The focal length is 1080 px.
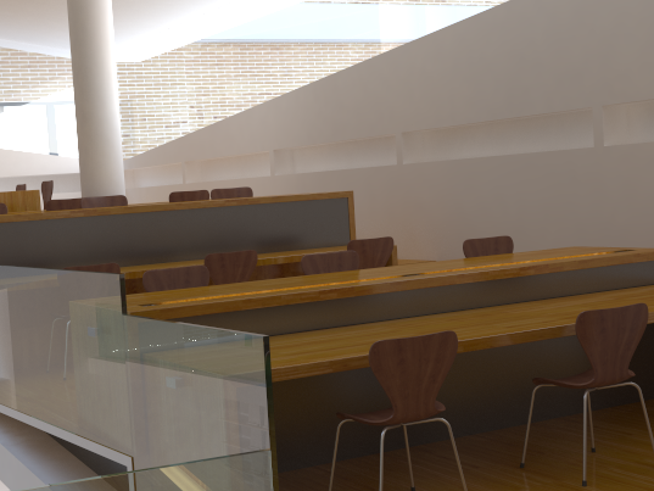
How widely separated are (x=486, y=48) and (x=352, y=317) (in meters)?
3.69

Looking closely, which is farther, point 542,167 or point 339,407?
point 542,167

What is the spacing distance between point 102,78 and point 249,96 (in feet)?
6.15

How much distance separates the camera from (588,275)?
5760 millimetres

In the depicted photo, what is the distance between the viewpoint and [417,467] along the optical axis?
4758mm

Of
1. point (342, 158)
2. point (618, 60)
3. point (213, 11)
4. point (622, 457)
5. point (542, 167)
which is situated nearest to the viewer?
point (622, 457)

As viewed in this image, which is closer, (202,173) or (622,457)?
(622,457)

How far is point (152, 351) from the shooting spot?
4.19m

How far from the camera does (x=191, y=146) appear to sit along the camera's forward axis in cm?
1257

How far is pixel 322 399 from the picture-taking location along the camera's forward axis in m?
4.87

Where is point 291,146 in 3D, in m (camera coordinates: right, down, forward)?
(-0.35, -0.96, 10.59)

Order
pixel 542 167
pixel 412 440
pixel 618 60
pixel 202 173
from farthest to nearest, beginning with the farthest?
1. pixel 202 173
2. pixel 542 167
3. pixel 618 60
4. pixel 412 440

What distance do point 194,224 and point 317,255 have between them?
1.71 metres

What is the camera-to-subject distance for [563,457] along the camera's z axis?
15.8 ft

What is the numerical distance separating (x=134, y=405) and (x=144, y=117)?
33.1 ft

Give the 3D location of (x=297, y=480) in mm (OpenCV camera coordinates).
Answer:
(-126, 1007, 4617)

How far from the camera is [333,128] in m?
9.93

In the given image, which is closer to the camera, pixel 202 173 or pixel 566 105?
pixel 566 105

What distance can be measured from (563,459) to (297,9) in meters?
6.71

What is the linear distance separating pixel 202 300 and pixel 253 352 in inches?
47.2

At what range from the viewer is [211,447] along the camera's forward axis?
12.7ft

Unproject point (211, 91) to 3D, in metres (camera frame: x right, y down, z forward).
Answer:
(-1.32, -1.75, 12.28)

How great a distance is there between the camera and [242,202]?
7853 millimetres
